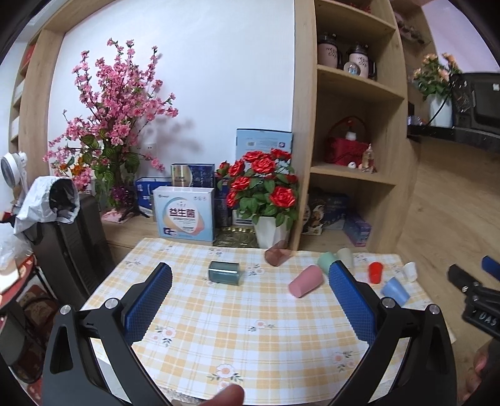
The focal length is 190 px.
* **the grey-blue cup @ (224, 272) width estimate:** 10.1 cm.
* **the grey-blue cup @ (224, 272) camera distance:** 55.9 cm.
